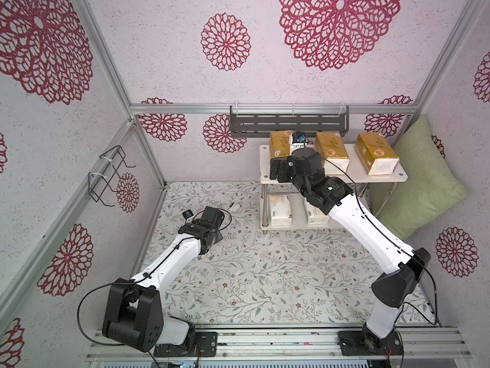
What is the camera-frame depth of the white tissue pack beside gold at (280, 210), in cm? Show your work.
Physical size ≈ 14.3 cm
Opposite edges: (279, 194), (282, 225)
Size in the image = √((282 − 279)² + (225 − 194)²) = 31 px
Focal length ≈ 230 px
Distance = focal length × physical size / size in the image = 230 × 14.3 / 31 = 106.1 cm
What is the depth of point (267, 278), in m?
0.903
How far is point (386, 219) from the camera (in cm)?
91.6
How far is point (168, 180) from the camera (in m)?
1.277
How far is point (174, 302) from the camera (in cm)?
84.4
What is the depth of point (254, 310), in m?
0.829
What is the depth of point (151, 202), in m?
1.183
